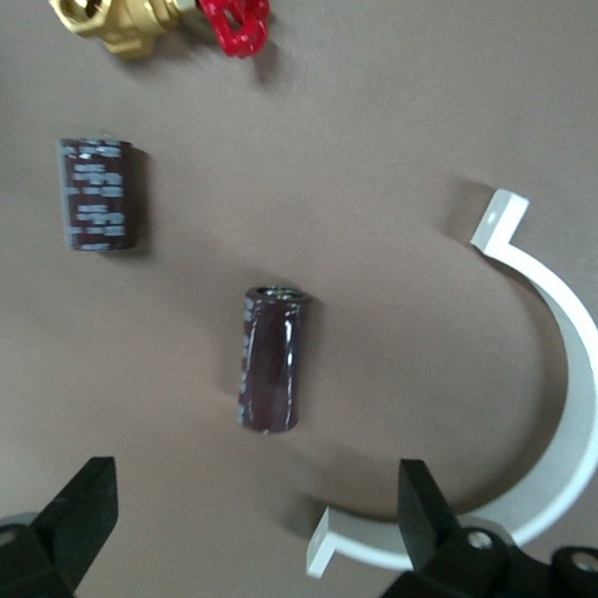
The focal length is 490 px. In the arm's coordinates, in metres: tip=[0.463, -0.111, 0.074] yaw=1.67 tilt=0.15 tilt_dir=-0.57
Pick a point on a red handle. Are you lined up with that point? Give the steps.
Red handle: at (242, 31)
Going straight down, the gripper lands at: (276, 417)
Offset right in the picture ≈ -0.008 m
Offset up in the picture ≈ 0.156 m
Picture right, in the arm's axes = (cos(yaw), sin(yaw)) = (cos(1.67), sin(1.67)) = (-0.099, 0.995)
Picture up, in the arm's axes = (-sin(yaw), cos(yaw)) = (-0.995, -0.099)
Move = offset right * picture right + offset up * picture up = -0.008 * (-0.099, 0.995) + 0.156 * (-0.995, -0.099) = (-0.154, -0.023) m
Goal = tip + move = (0.463, -0.111) + (-0.154, -0.023) = (0.309, -0.134) m
Length of the move = sqrt((-0.154)^2 + (-0.023)^2) = 0.156 m
Lined up (within 0.02 m)? 0.156 >= 0.02, so no
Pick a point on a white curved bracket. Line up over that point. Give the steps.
White curved bracket: at (569, 410)
Going straight down, the gripper lands at: (276, 417)
Offset right in the picture ≈ 0.135 m
Offset up in the picture ≈ -0.002 m
Picture right, in the arm's axes = (cos(yaw), sin(yaw)) = (cos(1.67), sin(1.67)) = (-0.099, 0.995)
Picture up, in the arm's axes = (-sin(yaw), cos(yaw)) = (-0.995, -0.099)
Move = offset right * picture right + offset up * picture up = 0.135 * (-0.099, 0.995) + (-0.002) * (-0.995, -0.099) = (-0.011, 0.135) m
Goal = tip + move = (0.463, -0.111) + (-0.011, 0.135) = (0.452, 0.024) m
Length of the move = sqrt((-0.011)^2 + 0.135^2) = 0.135 m
Lined up before moving (within 0.02 m)? 0.135 >= 0.02, so no
